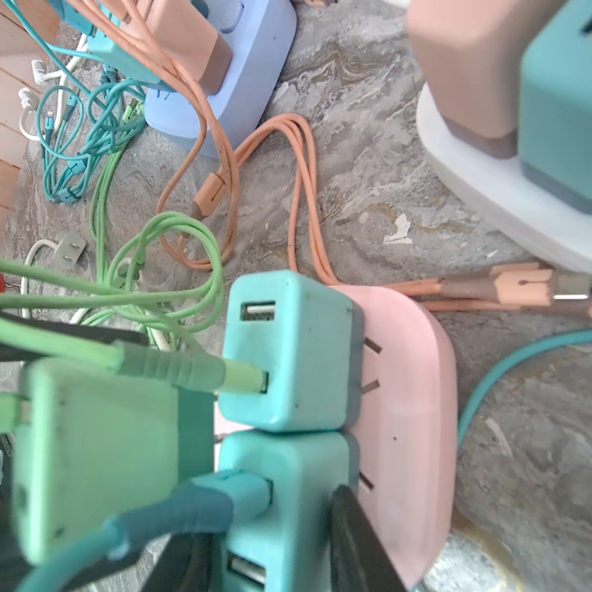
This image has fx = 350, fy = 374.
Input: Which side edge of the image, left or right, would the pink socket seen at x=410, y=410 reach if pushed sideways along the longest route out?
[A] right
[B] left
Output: [B]
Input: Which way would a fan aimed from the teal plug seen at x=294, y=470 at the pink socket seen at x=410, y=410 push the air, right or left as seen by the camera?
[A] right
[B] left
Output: [A]
